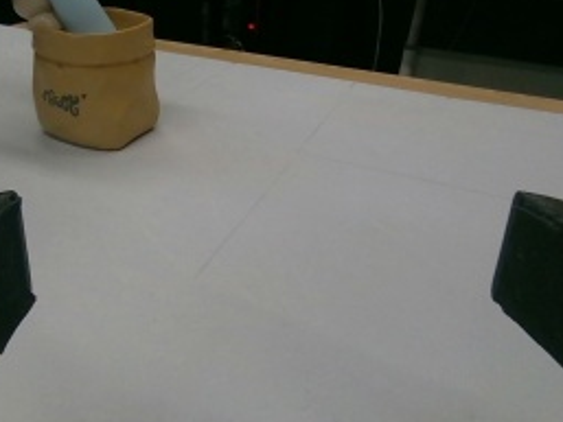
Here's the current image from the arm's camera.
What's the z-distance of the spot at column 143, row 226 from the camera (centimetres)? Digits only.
23.8
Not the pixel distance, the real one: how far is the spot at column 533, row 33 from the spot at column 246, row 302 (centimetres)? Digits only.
161.7
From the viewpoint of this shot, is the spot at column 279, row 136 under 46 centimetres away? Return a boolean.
True
